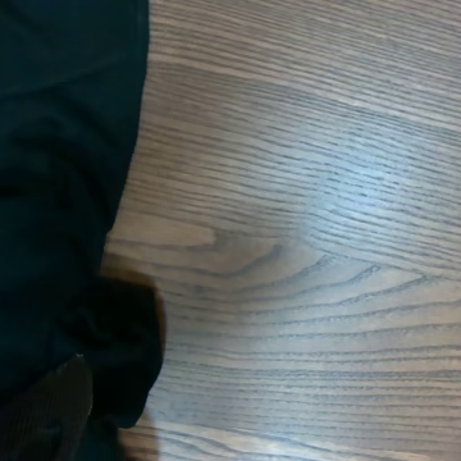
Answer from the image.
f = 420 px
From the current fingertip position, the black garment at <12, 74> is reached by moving 14.1cm left, 5.2cm up and 15.0cm forward.
